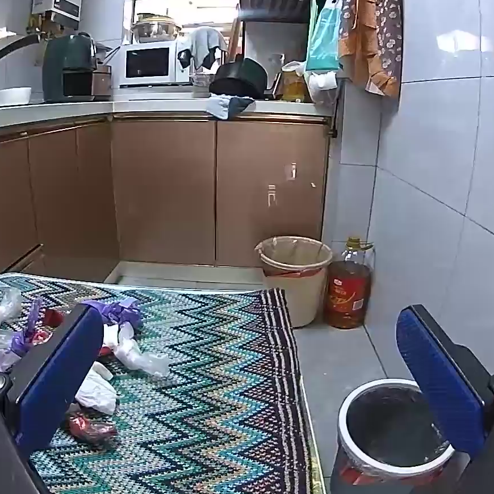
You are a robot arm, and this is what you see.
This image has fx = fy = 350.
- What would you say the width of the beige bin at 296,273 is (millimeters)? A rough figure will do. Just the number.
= 210
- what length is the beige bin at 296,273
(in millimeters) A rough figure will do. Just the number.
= 352
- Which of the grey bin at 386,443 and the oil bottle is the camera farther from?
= oil bottle
